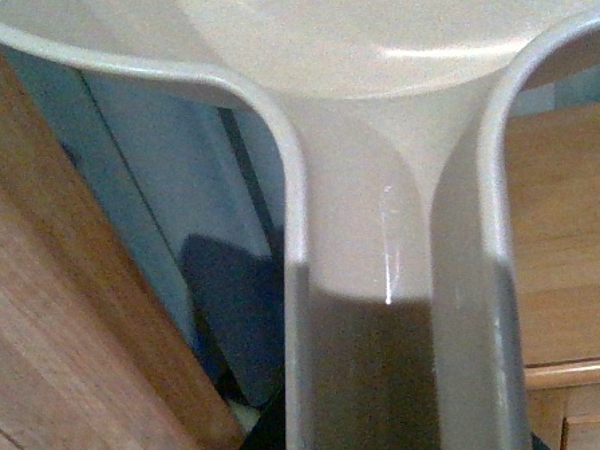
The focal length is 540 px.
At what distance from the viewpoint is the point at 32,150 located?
26.8 cm

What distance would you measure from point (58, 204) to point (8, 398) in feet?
0.53

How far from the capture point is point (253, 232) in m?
0.84

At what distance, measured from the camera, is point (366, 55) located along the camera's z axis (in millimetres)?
155

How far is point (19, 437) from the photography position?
1.277 ft

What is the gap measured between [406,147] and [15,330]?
276 millimetres

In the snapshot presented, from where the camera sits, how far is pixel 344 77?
0.507 ft

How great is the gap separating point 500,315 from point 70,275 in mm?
264

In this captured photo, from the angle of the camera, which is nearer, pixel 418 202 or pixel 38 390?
pixel 418 202

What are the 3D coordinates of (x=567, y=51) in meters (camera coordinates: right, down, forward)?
(0.037, -0.024, 0.072)

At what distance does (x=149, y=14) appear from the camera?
168 mm

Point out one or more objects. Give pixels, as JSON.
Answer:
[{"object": "dustpan", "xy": [386, 264]}]

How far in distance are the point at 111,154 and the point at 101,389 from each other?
0.44 meters

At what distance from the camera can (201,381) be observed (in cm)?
38.6

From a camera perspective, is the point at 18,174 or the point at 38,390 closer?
the point at 18,174

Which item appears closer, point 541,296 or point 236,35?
point 236,35

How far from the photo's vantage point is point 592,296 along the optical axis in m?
0.43

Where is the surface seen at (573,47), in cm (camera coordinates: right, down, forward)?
(3.7, -2.4, 7.2)
